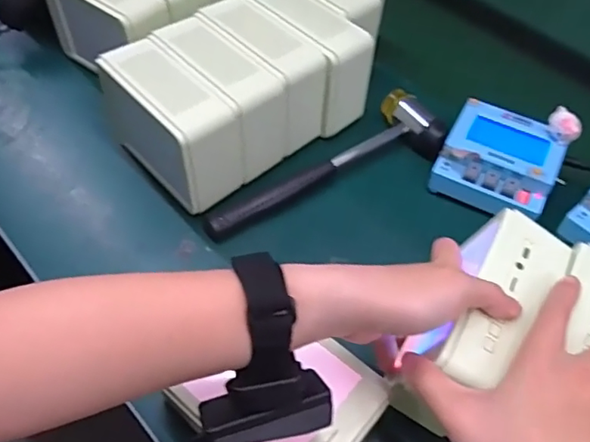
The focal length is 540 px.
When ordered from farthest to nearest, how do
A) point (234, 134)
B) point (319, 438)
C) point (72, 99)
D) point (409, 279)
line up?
1. point (72, 99)
2. point (234, 134)
3. point (319, 438)
4. point (409, 279)

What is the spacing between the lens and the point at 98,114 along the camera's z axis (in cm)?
61.0

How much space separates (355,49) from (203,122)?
0.167m

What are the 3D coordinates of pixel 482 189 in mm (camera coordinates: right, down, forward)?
(171, -29, 498)

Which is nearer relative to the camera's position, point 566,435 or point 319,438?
point 566,435

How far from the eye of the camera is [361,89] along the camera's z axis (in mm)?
559

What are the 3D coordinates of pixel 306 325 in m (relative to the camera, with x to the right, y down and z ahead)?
(0.006, 0.055, 0.286)

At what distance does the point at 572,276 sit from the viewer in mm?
348

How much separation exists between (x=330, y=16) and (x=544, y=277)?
0.320 metres

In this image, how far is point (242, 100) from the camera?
0.460 meters

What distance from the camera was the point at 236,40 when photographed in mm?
506

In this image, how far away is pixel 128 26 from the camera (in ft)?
1.747

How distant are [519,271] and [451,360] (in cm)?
8.5

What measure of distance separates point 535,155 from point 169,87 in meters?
0.337

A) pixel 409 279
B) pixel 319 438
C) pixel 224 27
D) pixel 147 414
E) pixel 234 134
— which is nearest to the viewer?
pixel 409 279

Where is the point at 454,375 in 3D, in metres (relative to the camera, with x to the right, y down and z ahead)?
(0.092, 0.089, 0.312)

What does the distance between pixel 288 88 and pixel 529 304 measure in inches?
10.70

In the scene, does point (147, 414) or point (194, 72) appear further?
point (194, 72)

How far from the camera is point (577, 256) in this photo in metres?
0.366

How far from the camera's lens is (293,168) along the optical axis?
0.547 m

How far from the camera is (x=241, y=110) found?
46.0 centimetres

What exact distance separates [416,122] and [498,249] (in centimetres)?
22.5

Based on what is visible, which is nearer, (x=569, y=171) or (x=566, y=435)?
(x=566, y=435)
